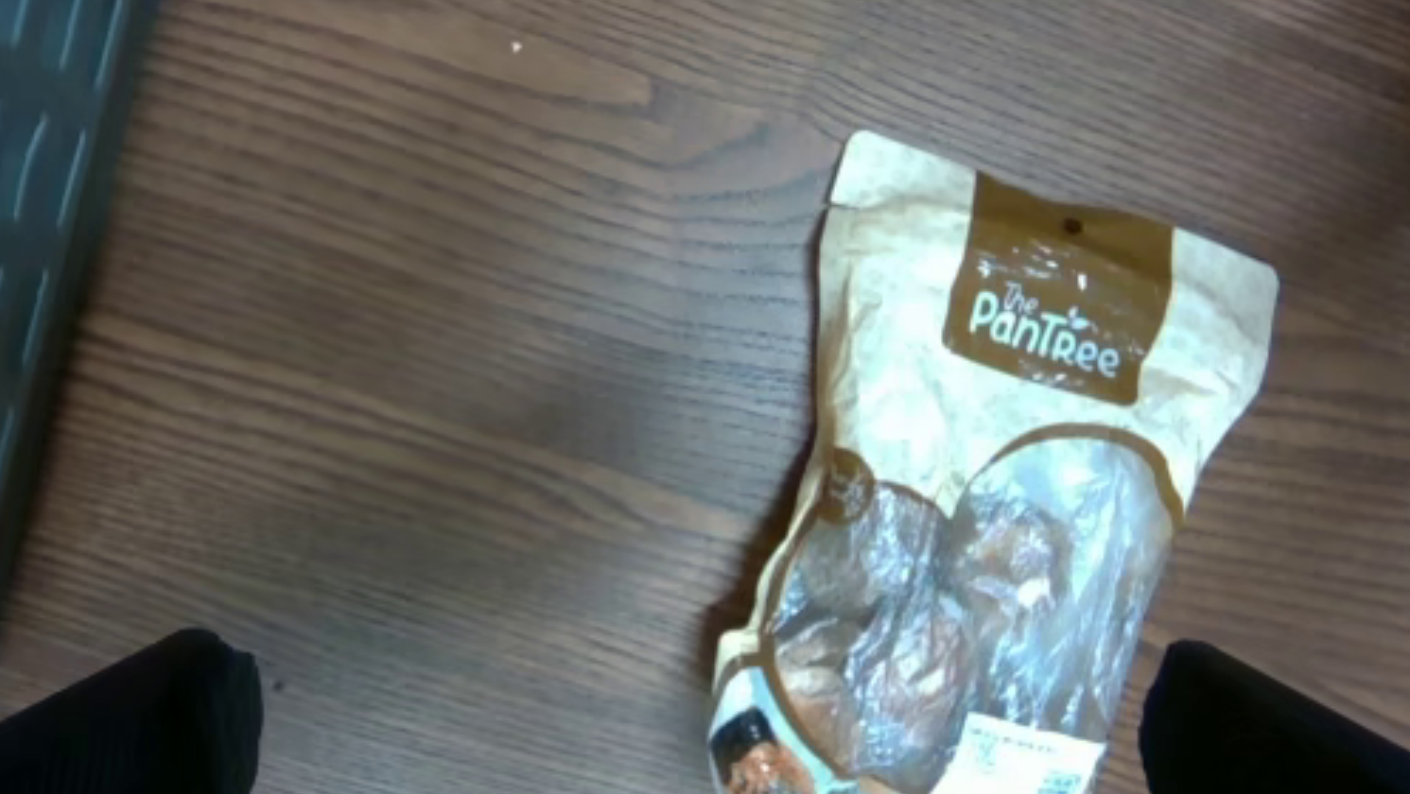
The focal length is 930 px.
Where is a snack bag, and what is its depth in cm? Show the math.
Location: (1048, 330)
Edge pixels: (802, 490), (1157, 578)
Span in the image = √((1157 - 802)² + (578 - 490)²) = 366 px
Actual span ≈ 11.7 cm
Depth = focal length × actual span / span in the image = 930 × 11.7 / 366 = 29.7 cm
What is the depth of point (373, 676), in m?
0.295
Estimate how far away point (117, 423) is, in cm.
28.2
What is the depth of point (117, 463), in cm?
28.3
